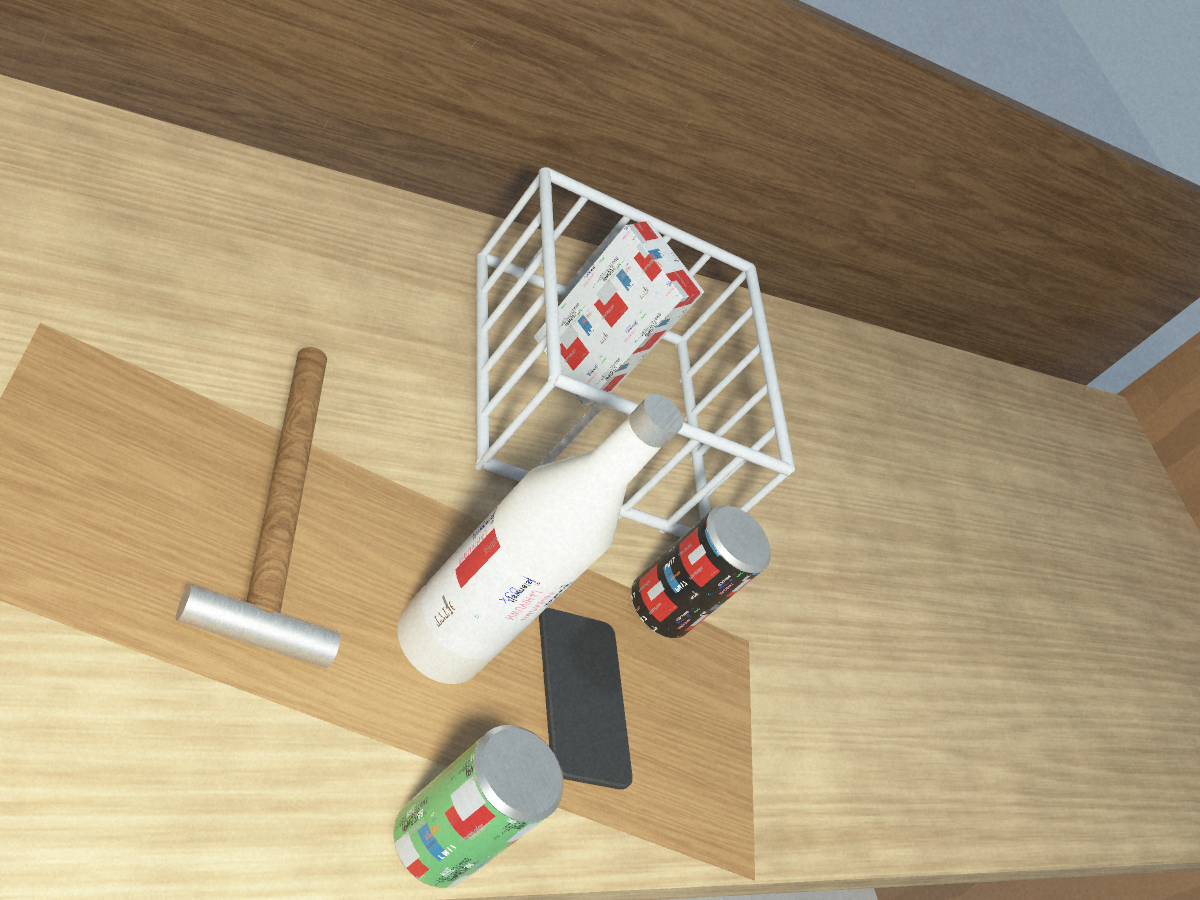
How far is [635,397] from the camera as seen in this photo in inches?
53.55

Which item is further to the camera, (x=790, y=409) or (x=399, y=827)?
(x=790, y=409)

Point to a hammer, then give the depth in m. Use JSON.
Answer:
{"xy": [275, 543], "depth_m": 0.977}

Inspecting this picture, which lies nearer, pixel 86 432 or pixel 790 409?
pixel 86 432

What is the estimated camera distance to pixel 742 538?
1.12 meters

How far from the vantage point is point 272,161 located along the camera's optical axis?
1.26 m

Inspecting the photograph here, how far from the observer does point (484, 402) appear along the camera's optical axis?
1.21 m

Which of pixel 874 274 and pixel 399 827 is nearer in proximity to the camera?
pixel 399 827

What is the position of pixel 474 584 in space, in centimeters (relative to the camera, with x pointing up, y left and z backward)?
(-9.4, 8.8, -94.8)

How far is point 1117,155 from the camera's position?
1671mm

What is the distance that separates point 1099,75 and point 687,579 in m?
5.59

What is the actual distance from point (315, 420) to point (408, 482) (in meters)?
0.10

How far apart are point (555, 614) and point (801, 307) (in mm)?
683

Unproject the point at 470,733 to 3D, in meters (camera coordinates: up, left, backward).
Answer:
(-0.211, 0.097, -1.007)

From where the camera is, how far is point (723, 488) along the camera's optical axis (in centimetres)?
135.4

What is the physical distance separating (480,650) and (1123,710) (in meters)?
0.88

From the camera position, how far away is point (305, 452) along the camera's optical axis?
1.04 m

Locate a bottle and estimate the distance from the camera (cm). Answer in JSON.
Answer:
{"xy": [529, 550], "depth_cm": 90.8}

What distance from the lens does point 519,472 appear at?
118.2cm
